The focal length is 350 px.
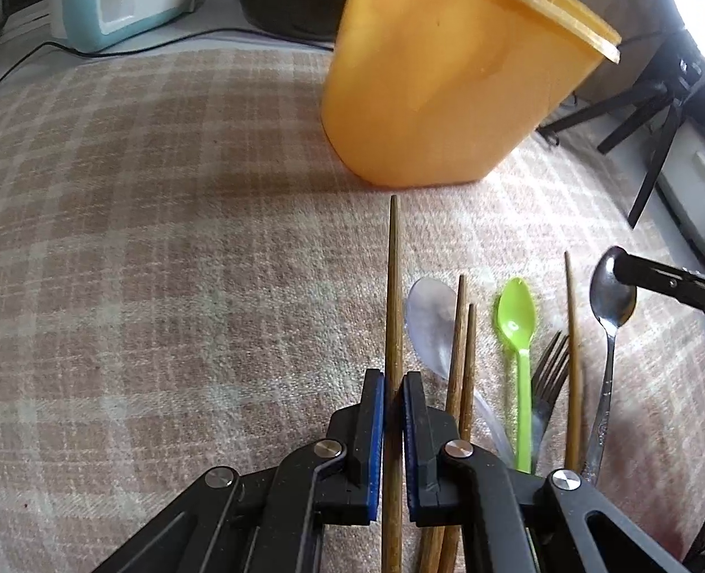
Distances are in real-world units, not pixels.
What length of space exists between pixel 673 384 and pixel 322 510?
333 mm

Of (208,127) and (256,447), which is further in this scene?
(208,127)

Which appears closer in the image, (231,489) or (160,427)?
(231,489)

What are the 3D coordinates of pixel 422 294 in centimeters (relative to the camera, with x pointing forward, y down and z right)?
(17.2, 0.4, 3.5)

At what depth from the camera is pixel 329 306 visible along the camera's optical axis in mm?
157

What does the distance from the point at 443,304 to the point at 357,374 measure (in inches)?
2.35

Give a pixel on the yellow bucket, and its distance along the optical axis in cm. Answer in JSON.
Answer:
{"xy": [446, 95], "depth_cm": 13.4}

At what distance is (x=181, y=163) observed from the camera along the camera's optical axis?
168 mm

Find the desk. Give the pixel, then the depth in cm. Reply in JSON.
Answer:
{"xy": [107, 275], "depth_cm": 13.1}

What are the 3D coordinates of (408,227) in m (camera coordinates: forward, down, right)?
(0.191, -0.033, 0.031)

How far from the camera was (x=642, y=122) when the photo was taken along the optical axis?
0.270 meters

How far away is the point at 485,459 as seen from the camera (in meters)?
0.070

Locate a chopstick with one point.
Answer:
(393,287)

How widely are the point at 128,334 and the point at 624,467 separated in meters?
0.295

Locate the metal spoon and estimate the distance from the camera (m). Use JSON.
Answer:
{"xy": [612, 298], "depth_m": 0.174}

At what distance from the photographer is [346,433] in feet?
0.289

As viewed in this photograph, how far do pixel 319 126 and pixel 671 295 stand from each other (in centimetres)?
24.6

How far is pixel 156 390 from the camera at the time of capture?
119mm

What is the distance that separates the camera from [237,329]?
140 millimetres

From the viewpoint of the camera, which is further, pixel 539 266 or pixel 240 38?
pixel 240 38

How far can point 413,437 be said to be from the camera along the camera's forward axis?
82 mm
